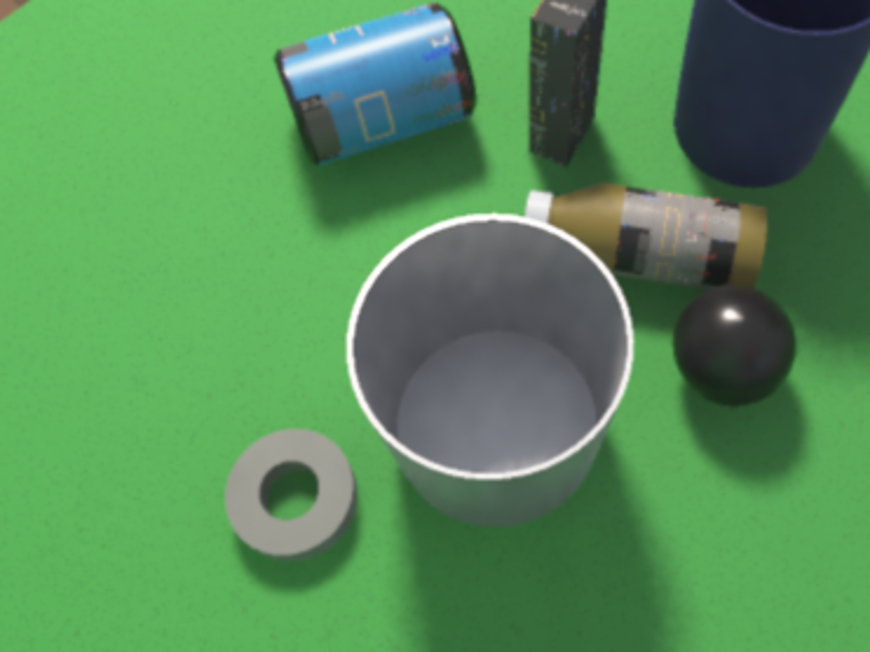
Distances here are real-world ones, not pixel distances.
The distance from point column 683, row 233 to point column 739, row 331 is 72 millimeters.
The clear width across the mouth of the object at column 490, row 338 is 126 millimeters.
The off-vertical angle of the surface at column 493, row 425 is 90°.
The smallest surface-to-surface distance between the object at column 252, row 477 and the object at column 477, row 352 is 24 millimeters.
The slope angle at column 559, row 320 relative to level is 87°.
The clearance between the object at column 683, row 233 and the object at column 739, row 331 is 6 millimeters.
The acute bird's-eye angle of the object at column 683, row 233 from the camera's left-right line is 12°.
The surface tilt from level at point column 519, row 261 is 87°.
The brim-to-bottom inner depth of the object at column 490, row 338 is 121 millimeters.
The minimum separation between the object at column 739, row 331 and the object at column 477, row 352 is 42 millimeters.
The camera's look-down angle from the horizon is 66°.
